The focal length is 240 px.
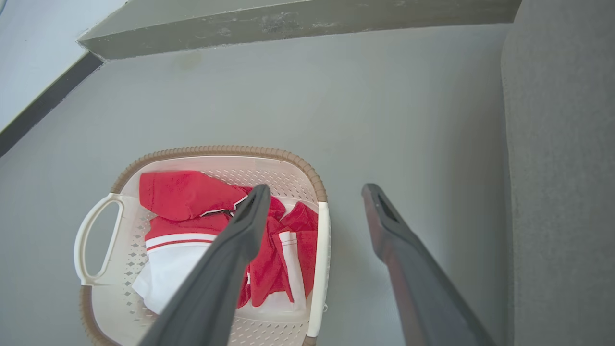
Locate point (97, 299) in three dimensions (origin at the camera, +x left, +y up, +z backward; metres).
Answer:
(0.241, -0.146, -0.259)

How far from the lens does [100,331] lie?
235 mm

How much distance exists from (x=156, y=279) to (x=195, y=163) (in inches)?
5.79

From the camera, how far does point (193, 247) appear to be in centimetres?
27.8

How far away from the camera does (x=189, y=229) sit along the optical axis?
11.19 inches

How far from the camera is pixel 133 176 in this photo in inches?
11.33

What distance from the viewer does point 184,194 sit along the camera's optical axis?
0.932ft

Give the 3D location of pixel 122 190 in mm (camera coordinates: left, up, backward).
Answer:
(229, -23, -286)

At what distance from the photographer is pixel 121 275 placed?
0.947 feet

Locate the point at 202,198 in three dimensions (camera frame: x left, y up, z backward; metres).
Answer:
(0.127, -0.032, -0.285)

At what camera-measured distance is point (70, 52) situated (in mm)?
671

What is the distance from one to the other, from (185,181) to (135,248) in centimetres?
11.9

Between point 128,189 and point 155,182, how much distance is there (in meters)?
0.036

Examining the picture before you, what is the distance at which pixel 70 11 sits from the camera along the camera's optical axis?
604mm

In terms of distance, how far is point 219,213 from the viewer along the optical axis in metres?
0.296
